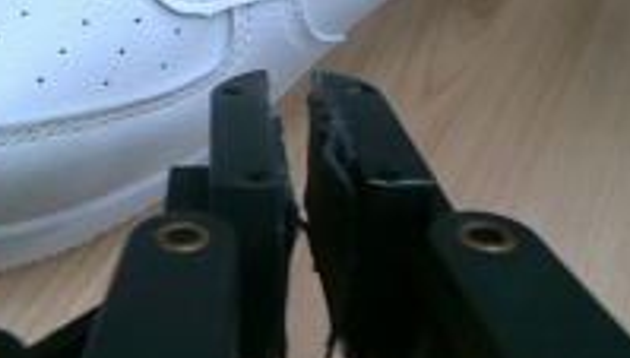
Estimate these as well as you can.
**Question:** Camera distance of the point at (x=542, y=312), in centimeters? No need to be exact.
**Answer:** 7 cm

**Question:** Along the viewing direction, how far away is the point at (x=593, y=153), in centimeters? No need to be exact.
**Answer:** 27 cm

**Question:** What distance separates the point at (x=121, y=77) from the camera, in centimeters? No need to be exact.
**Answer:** 13 cm

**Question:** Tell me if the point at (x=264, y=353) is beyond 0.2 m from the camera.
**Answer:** no

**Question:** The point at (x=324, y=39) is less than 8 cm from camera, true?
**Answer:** no

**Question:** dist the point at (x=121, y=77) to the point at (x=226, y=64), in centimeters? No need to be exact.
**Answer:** 2 cm

